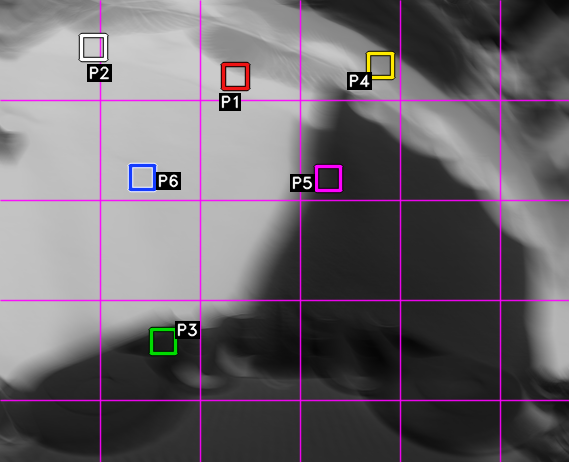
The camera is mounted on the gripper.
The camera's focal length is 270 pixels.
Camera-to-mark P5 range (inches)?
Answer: 8.0 inches
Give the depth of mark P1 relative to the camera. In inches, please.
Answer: 10.9 inches
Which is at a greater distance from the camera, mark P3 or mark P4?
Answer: mark P4
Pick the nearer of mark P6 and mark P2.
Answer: mark P6
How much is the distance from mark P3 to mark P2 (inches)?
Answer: 15.6 inches
